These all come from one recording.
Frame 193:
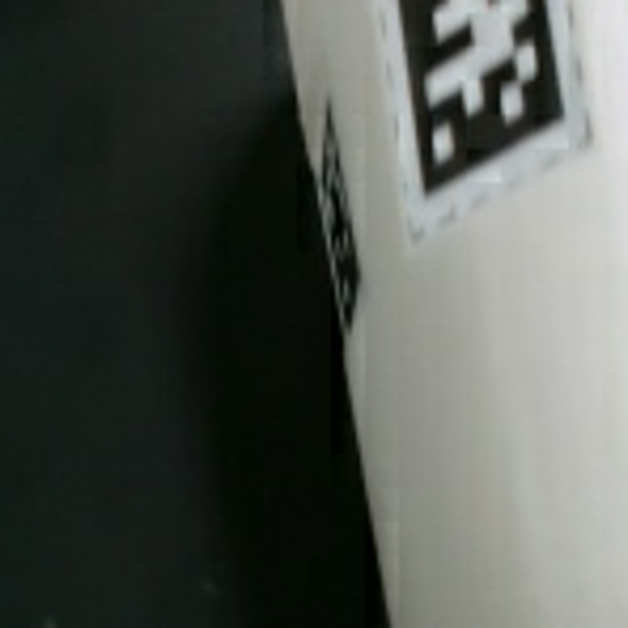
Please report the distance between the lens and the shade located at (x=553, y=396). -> 86 millimetres.
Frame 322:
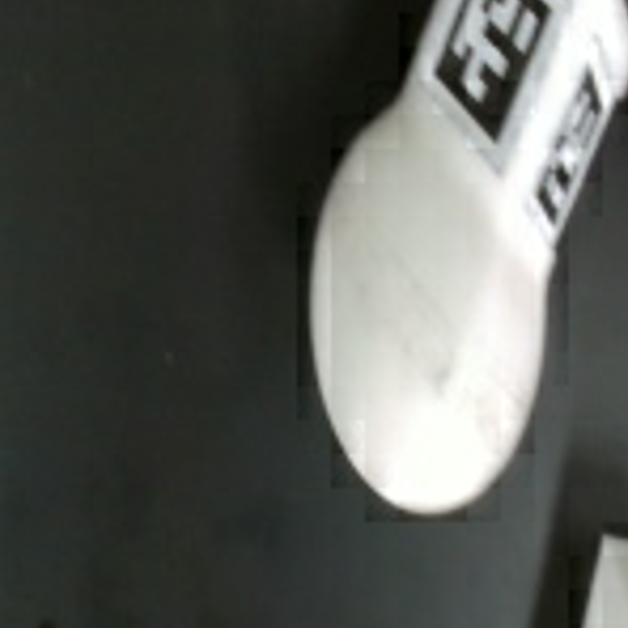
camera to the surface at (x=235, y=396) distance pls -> 217 millimetres.
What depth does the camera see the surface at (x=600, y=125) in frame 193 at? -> 88 millimetres.
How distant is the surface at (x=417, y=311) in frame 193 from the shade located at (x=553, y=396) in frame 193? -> 20 millimetres.
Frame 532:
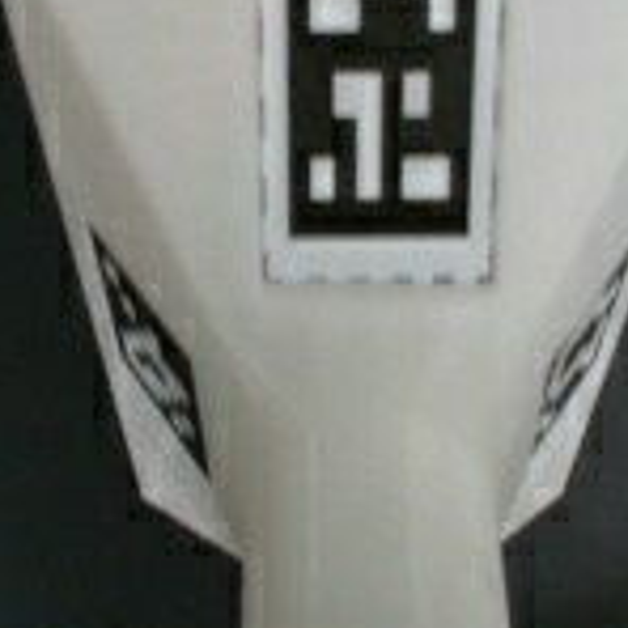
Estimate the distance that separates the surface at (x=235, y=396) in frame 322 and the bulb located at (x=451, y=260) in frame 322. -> 91 millimetres.
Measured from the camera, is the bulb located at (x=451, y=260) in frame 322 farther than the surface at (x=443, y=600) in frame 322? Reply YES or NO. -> NO.
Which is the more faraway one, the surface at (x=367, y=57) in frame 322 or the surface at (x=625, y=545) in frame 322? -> The surface at (x=625, y=545) in frame 322.
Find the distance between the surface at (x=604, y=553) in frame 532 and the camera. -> 222 millimetres.
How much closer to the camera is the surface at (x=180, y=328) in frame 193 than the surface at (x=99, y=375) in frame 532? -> 58 millimetres.
